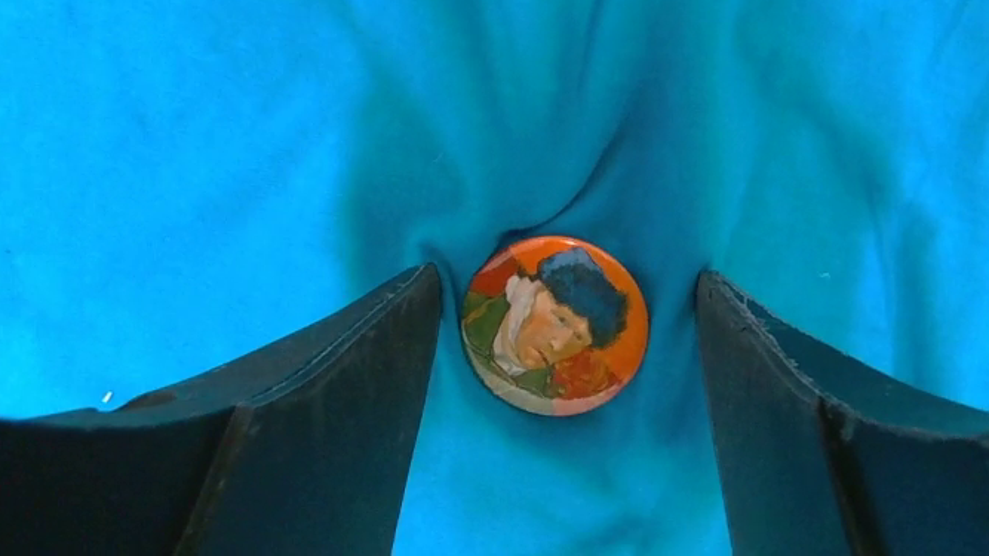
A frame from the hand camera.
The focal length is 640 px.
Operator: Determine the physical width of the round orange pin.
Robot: ~4.3 cm
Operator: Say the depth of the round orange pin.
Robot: ~14.7 cm
